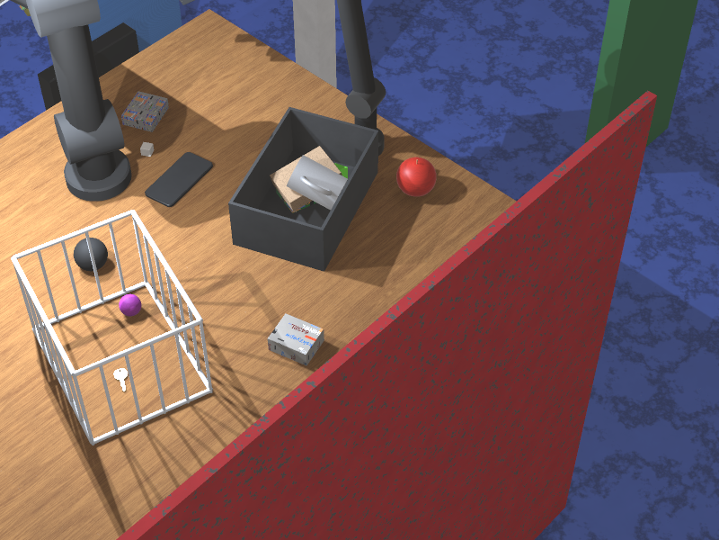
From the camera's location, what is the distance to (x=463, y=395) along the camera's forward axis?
237.1 centimetres

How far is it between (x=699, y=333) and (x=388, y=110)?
1.27 metres

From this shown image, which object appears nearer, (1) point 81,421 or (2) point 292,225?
(1) point 81,421

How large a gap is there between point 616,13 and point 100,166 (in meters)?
1.58

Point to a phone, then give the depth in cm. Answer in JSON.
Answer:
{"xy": [178, 179], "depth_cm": 277.8}

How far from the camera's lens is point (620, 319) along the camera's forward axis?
12.305 feet

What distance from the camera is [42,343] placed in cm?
248.0

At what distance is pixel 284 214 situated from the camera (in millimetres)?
2718

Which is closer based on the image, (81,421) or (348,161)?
(81,421)

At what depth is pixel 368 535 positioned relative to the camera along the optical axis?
2381mm

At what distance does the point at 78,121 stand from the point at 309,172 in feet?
1.54

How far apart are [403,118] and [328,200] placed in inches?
68.58

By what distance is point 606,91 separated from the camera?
378.4 cm

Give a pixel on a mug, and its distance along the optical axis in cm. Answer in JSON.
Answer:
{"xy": [316, 182], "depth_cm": 260.5}

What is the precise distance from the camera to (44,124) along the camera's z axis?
2.90 meters

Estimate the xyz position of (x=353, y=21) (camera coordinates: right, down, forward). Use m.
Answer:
(-0.011, -0.487, 2.584)

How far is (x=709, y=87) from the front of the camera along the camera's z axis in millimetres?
4402

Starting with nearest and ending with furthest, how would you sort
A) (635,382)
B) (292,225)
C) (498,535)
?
1. (292,225)
2. (498,535)
3. (635,382)

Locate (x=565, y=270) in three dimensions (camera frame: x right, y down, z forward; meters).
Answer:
(0.380, 0.001, 2.429)
